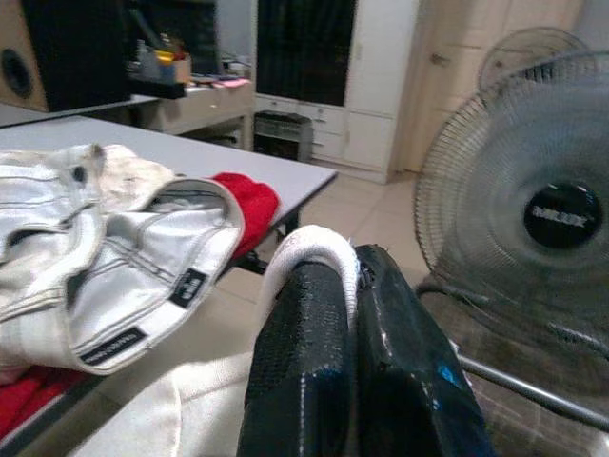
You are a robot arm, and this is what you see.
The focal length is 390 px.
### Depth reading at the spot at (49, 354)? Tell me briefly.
Estimated at 252 millimeters.

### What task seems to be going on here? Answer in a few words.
Handling clothes, perhaps sorting or folding laundry

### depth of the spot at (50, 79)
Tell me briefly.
It's about 942 millimeters away.

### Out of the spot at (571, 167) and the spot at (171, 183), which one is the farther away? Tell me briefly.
The spot at (571, 167) is the farther one.

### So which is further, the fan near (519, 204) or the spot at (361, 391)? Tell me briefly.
The fan near (519, 204) is farther.

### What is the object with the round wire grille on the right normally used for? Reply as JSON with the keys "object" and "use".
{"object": "electric fan", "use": "blowing air to cool people or a room"}

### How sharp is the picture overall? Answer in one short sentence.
The picture is somewhat soft and grainy, with the background looking blurry.

